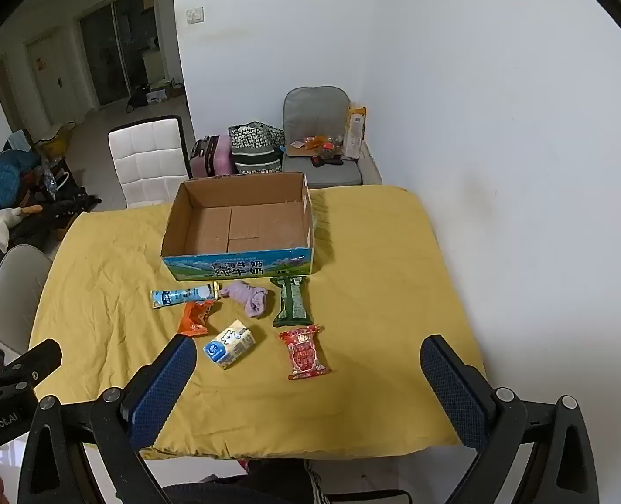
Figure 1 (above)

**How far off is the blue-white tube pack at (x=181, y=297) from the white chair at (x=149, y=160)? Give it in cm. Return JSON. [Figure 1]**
{"result_cm": 80.8}

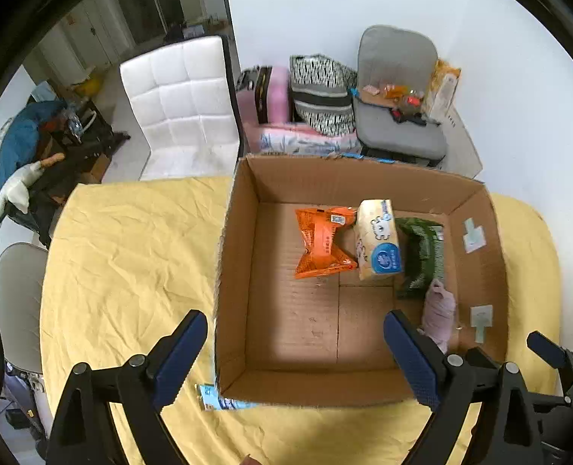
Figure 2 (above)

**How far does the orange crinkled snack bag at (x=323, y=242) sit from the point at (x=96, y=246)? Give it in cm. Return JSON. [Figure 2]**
{"result_cm": 39.6}

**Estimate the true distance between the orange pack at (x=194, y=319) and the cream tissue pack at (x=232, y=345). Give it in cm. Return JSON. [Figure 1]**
{"result_cm": 11.6}

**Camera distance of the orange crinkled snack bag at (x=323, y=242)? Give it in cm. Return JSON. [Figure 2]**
{"result_cm": 26.4}

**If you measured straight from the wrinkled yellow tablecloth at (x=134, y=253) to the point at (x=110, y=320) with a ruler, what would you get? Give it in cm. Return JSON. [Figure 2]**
{"result_cm": 12.0}

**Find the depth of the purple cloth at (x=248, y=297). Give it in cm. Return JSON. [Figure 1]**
{"result_cm": 53.8}

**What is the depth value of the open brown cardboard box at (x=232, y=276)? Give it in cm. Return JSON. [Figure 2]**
{"result_cm": 23.0}

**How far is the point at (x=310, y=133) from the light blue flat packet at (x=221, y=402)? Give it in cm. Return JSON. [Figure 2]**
{"result_cm": 90.9}

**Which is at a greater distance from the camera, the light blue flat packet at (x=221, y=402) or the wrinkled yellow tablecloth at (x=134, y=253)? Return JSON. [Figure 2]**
{"result": "wrinkled yellow tablecloth"}

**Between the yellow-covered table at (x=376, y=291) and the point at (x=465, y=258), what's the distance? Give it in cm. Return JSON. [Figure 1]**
{"result_cm": 22.8}

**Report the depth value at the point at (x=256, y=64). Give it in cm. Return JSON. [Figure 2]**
{"result_cm": 91.2}

